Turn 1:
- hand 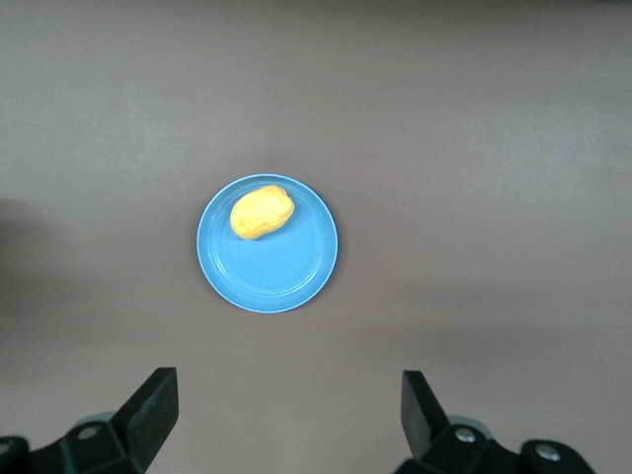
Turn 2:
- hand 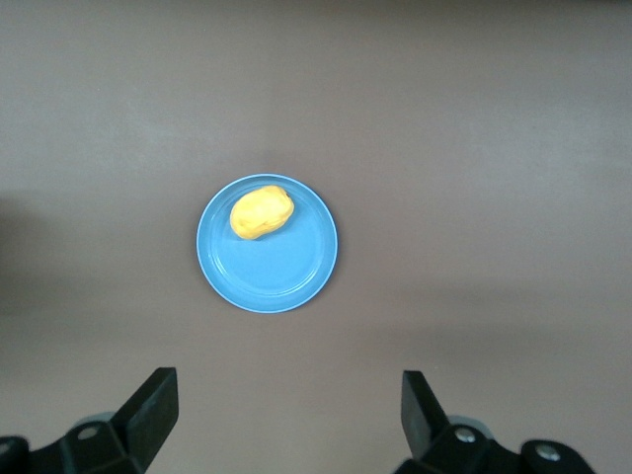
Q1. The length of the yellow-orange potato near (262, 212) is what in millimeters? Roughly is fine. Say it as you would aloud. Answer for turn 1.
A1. eighty-eight millimetres

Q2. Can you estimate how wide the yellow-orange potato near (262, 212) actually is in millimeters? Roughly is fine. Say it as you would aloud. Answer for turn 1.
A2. fifty-eight millimetres

